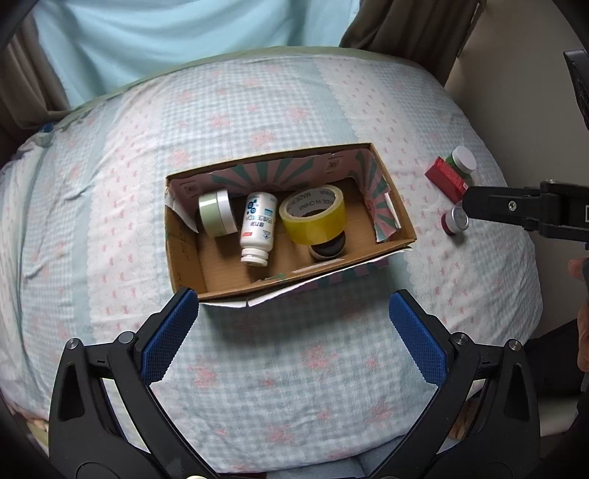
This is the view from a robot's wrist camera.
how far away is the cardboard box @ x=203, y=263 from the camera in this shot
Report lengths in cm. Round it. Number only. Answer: 33
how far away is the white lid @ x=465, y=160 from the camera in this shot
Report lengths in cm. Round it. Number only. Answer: 40
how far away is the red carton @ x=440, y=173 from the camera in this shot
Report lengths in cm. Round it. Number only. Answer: 40
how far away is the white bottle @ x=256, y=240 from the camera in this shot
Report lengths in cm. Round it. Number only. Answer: 31
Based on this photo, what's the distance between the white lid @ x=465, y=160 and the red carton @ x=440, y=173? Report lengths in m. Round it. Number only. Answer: 0.09
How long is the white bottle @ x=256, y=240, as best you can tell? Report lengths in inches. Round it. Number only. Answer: 4
